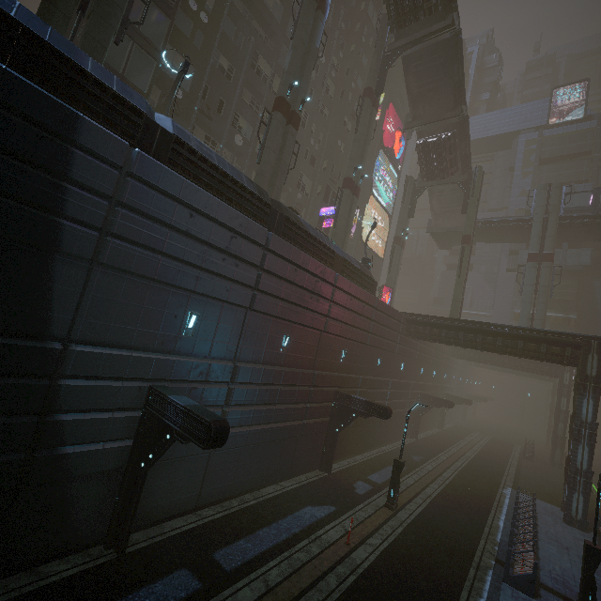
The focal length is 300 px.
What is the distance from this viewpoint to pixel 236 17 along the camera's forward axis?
23.7 m

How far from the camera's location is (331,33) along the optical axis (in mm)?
33000

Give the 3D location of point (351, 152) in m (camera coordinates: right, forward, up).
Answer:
(4.56, 26.75, 13.17)

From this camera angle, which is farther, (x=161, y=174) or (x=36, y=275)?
(x=161, y=174)

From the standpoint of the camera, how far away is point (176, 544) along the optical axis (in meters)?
10.0

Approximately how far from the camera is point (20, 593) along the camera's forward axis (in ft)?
24.0

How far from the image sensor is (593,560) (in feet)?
36.8

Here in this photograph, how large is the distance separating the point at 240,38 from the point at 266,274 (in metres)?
23.1

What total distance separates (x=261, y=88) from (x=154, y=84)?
10154 mm

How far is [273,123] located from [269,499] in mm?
20989

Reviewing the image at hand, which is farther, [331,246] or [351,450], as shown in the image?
[351,450]

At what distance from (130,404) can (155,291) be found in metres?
3.65

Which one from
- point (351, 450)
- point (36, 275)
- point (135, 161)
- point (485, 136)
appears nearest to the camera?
point (36, 275)

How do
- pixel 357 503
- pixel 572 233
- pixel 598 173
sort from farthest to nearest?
pixel 598 173 > pixel 572 233 > pixel 357 503

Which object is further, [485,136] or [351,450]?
[485,136]

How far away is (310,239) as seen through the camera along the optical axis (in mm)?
16656

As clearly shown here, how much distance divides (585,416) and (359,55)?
4153 cm

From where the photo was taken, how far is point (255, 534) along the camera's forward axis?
11383 mm

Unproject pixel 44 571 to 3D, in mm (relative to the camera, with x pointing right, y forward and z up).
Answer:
(-6826, 8016, -7227)

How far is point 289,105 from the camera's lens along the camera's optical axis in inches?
772

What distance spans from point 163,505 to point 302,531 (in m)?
5.59

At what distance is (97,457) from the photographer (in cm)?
891

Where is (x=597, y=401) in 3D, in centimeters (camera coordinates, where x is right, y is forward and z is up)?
(1946, 1967, -661)
